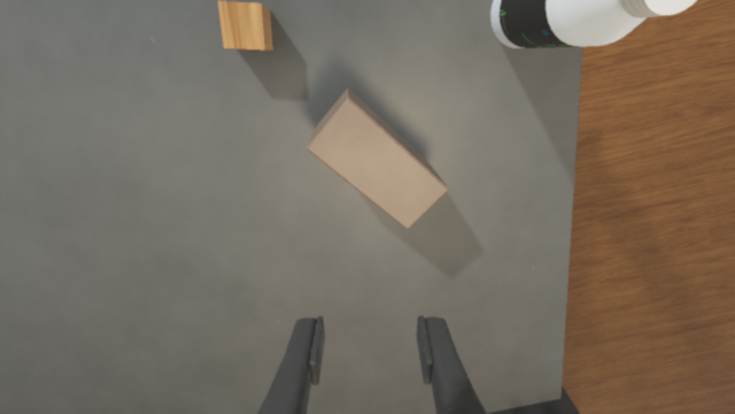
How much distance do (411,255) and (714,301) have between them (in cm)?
195.6

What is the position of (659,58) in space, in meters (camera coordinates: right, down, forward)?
(0.914, -0.465, 1.026)

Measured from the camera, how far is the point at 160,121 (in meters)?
0.264

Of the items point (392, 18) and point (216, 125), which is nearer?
point (392, 18)

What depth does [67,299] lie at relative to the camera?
0.331m

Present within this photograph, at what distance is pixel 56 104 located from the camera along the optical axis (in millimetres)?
254

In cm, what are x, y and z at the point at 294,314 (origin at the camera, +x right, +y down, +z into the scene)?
(-7.9, 11.7, 35.7)

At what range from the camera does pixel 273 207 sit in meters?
0.302

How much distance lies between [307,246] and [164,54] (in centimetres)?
19.4

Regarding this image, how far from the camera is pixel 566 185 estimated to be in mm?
312

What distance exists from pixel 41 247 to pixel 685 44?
5.127 feet

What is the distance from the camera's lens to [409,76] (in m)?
0.262

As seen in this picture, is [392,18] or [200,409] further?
[200,409]

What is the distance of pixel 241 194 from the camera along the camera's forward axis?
295 millimetres

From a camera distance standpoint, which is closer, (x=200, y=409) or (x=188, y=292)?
(x=188, y=292)

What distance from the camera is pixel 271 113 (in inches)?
10.51

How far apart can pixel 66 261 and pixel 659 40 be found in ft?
4.856
